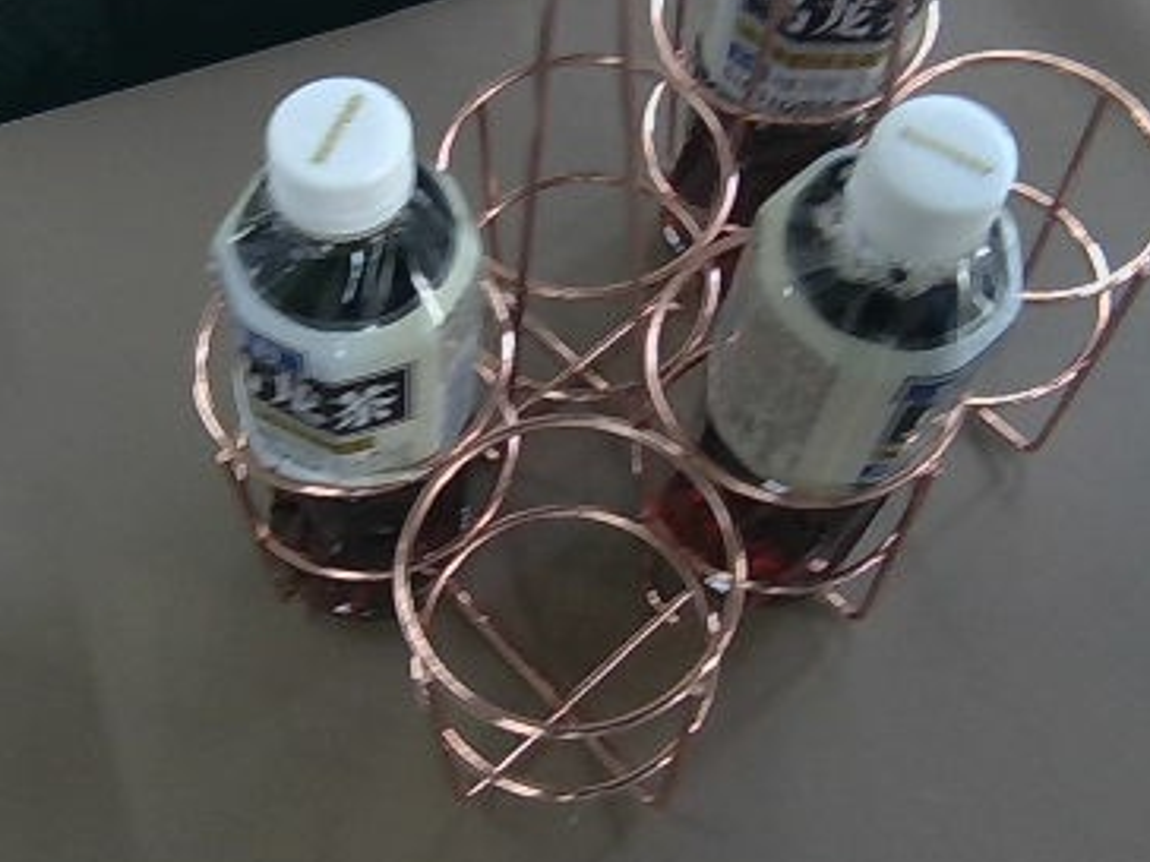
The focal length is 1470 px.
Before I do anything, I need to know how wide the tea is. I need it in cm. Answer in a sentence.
Width-wise, the tea comes in at 6.3 centimeters.
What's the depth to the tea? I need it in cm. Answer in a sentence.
The tea lies at roughly 35.3 centimeters from the camera.
